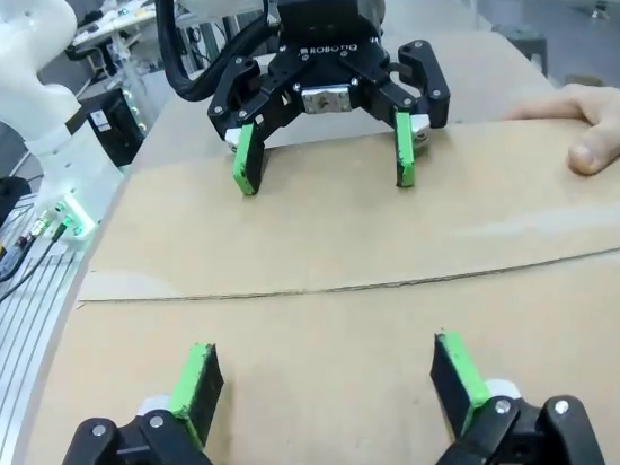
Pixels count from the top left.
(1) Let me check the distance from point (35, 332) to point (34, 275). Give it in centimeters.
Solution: About 13.3cm.
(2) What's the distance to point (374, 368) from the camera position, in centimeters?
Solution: About 17.7cm.
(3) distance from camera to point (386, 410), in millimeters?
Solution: About 162mm.
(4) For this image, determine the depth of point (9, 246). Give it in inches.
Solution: About 26.4in.
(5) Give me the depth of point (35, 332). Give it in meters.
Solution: About 0.503m.
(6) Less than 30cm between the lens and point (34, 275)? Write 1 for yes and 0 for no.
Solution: 0
